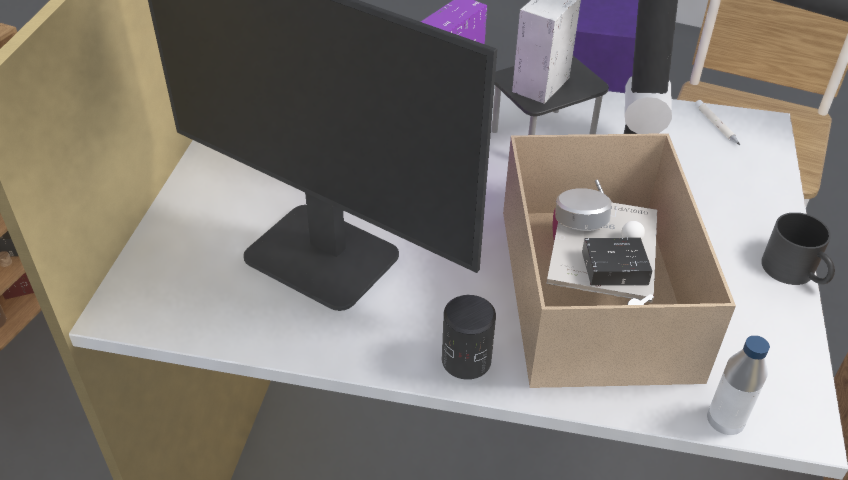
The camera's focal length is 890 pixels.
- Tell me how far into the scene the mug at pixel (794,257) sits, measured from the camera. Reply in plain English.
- The range from the camera to the mug at pixel (794,257) is 1.41 meters.
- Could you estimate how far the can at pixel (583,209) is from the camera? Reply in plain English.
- The distance from the camera to the can at pixel (583,209) is 1.35 meters.
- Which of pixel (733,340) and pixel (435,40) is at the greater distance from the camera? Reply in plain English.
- Between pixel (435,40) and pixel (733,340), the one that lies farther from the camera is pixel (733,340).
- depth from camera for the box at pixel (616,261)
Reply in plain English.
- In this image, the depth of the box at pixel (616,261) is roughly 1.28 meters.
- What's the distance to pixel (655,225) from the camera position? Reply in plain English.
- The camera sees pixel (655,225) at a depth of 1.40 meters.
